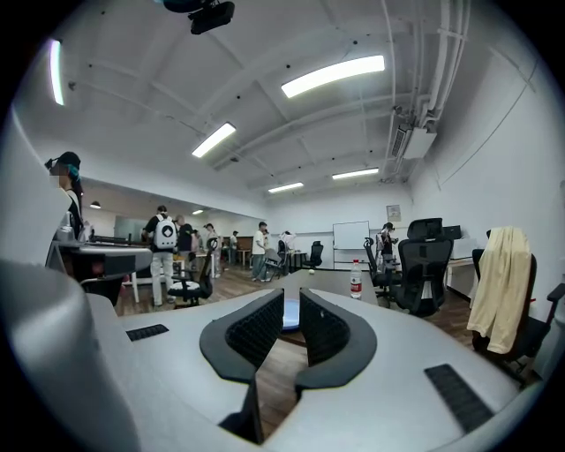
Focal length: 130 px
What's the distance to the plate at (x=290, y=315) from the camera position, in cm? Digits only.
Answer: 53
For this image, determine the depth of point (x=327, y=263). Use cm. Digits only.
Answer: 422
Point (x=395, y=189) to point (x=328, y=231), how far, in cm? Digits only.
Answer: 260
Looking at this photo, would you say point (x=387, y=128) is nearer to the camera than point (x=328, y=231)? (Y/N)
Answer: Y
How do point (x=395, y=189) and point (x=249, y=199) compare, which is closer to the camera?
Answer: point (x=395, y=189)
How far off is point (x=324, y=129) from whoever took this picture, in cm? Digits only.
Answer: 234
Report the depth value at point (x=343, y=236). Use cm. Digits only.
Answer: 407
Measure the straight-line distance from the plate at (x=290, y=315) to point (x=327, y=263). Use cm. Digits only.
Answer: 401
